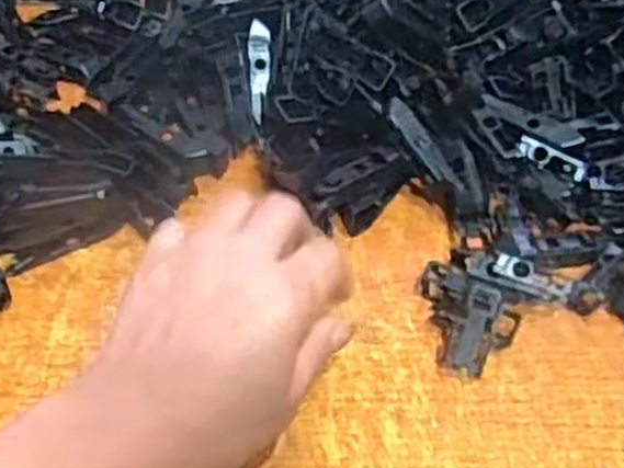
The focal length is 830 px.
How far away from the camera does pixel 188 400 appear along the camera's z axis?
29.5 cm

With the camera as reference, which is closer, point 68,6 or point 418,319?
point 418,319

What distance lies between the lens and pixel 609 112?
48.7 cm

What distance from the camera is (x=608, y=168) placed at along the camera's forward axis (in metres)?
0.473

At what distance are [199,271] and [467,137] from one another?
20.7 centimetres

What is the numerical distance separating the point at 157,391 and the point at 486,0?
1.260ft

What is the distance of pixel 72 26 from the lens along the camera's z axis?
0.583m

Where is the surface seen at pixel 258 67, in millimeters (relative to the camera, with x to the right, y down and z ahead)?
(-33, -101, 500)

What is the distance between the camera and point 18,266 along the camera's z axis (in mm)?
428

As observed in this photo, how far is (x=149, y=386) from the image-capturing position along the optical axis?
0.964 ft

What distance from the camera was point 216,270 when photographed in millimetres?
327

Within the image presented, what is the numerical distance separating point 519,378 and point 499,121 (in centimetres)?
15.6

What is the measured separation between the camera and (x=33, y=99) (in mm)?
524

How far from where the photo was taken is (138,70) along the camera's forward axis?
536mm

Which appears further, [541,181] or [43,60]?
[43,60]

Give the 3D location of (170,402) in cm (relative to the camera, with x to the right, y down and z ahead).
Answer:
(-5.0, 6.0, 29.2)

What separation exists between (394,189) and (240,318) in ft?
0.627

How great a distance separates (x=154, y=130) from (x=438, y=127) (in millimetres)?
168

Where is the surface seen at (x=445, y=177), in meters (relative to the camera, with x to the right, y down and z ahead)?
(0.072, -0.031, 0.459)

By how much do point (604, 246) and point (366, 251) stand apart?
122 millimetres

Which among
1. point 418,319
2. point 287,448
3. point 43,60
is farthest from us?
point 43,60

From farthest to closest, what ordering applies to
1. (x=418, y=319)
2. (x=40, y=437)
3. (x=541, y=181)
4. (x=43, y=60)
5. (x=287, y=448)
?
(x=43, y=60)
(x=541, y=181)
(x=418, y=319)
(x=287, y=448)
(x=40, y=437)
